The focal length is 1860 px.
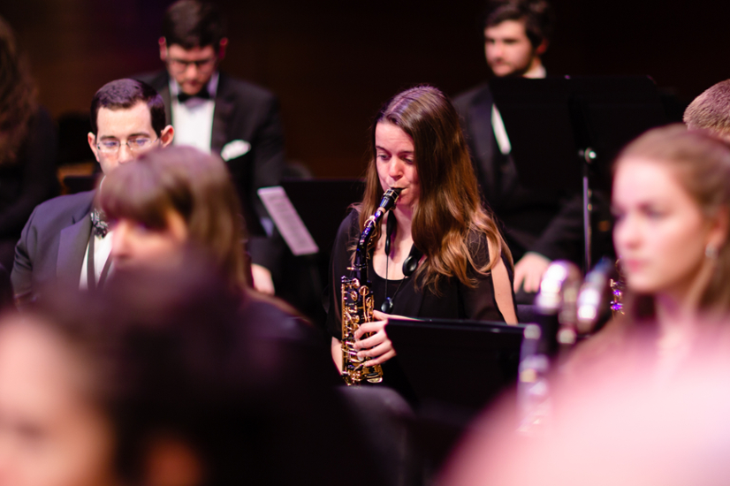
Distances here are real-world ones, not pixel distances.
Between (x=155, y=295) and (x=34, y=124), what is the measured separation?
5.73m

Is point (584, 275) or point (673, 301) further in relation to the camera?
point (584, 275)

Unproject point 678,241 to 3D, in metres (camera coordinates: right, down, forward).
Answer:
(0.47, 0.00, 2.79)

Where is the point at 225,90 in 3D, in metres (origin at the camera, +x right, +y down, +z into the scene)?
(-0.66, -0.72, 8.79)

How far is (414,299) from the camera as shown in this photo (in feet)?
17.5

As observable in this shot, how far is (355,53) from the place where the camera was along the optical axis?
1253 cm

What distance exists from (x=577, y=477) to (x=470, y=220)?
9.40 feet

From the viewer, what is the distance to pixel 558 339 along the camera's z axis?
11.6 ft

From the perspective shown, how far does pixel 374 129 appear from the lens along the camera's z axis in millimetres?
5658

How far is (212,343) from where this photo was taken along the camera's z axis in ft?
7.92

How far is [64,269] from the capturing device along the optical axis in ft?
17.4

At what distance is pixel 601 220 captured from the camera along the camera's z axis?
27.3ft

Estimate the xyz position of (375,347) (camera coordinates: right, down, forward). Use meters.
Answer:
(0.03, 0.29, 5.06)

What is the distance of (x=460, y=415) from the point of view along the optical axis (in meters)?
2.94

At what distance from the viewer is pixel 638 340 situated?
300 centimetres

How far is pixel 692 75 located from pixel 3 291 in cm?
793

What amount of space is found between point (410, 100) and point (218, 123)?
132 inches

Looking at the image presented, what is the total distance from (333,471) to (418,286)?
2.27m

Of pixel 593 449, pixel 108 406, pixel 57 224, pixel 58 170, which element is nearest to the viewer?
pixel 108 406

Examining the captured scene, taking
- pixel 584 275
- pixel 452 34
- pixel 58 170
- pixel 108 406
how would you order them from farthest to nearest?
pixel 452 34, pixel 58 170, pixel 584 275, pixel 108 406

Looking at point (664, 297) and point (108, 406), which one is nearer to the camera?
point (108, 406)

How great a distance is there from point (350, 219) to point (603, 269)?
2.55 meters

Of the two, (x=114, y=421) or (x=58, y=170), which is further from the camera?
(x=58, y=170)
